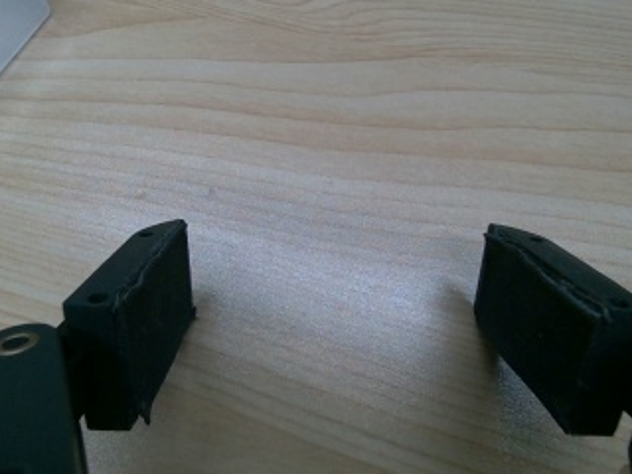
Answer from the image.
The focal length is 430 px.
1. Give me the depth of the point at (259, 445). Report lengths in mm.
About 91 millimeters
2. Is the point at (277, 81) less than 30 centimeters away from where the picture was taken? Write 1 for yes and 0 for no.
1
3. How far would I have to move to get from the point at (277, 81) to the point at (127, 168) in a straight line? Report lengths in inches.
About 2.2 inches
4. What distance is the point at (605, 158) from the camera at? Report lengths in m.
About 0.133 meters
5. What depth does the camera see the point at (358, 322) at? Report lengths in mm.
About 105 millimeters
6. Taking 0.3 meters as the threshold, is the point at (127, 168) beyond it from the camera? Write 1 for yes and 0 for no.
0
